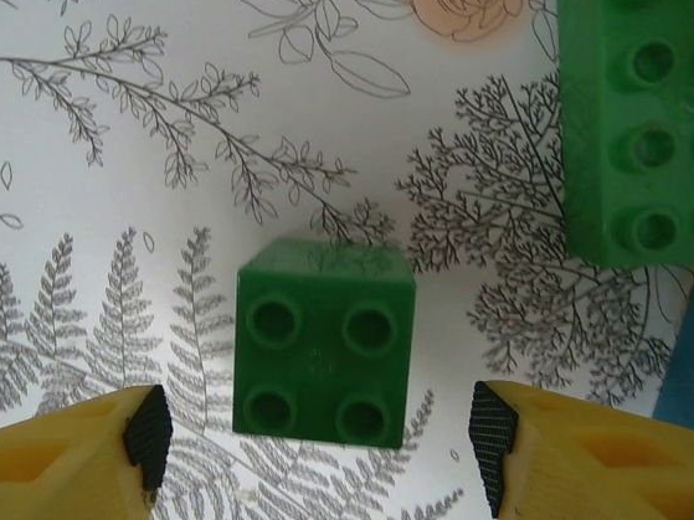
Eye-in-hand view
Pushing it toward the image centre, which direction does the dark green two-by-four brick seen at column 642, row 111 go: right or left?
left
Which one, the dark green two-by-two brick seen at column 324, row 346 or the dark green two-by-four brick seen at column 642, row 111, is not the leftmost of the two?
the dark green two-by-four brick
